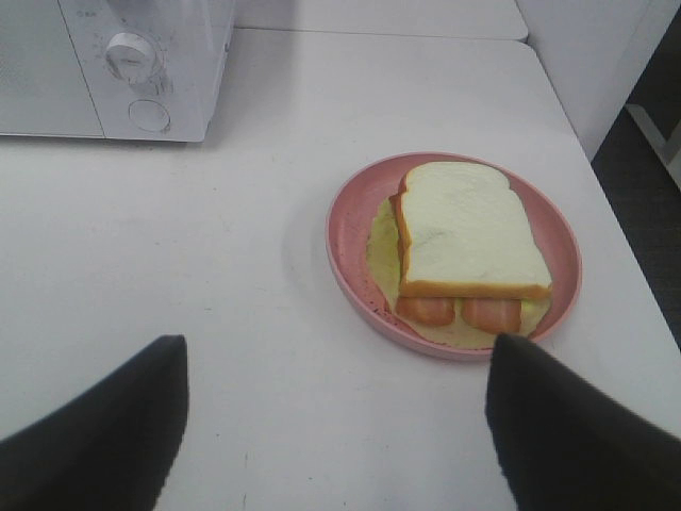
the point at (114,152) depth from viewpoint (cm): 52
nearer item, the point at (538,444) vs the point at (433,360): point at (538,444)
farther item, the point at (472,334) vs the point at (354,154): point at (354,154)
measured depth of the point at (653,146) (cm): 177
the point at (2,195) z distance from camera (cm): 48
